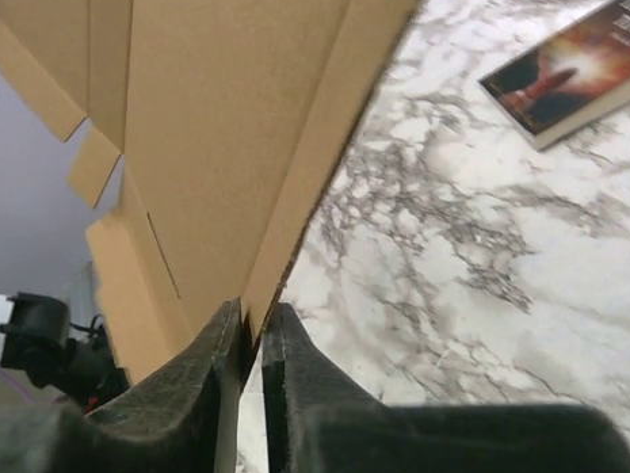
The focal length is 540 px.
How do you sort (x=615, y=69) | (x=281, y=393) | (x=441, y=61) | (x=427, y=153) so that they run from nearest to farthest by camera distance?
(x=281, y=393), (x=615, y=69), (x=427, y=153), (x=441, y=61)

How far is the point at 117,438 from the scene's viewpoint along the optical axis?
0.040 meters

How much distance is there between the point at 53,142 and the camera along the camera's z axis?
780 millimetres

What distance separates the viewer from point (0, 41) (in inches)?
12.04

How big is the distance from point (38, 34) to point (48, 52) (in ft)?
0.035

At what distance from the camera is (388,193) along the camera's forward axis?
60.1cm

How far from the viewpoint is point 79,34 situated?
0.800 feet

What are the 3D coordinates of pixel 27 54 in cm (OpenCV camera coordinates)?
(-16.3, -10.3, 29.1)

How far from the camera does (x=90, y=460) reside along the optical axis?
3.5 cm

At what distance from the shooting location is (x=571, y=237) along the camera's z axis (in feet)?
1.467

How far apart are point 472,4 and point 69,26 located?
0.637m

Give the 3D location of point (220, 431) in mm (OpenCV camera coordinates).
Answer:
(-15, 30, 80)

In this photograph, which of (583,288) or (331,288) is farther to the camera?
(331,288)

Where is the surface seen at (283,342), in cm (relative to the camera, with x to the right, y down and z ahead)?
(-0.6, 2.1, 10.7)

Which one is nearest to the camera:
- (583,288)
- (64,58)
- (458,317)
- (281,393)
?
(281,393)

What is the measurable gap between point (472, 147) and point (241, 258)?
0.464m

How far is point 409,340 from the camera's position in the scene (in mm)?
468

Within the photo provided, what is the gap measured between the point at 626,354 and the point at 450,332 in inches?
4.99

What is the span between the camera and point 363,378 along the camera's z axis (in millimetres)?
469

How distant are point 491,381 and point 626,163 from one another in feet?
0.722

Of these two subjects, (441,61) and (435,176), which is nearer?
(435,176)

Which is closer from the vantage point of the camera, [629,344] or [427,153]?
[629,344]

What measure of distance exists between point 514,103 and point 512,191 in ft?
0.364
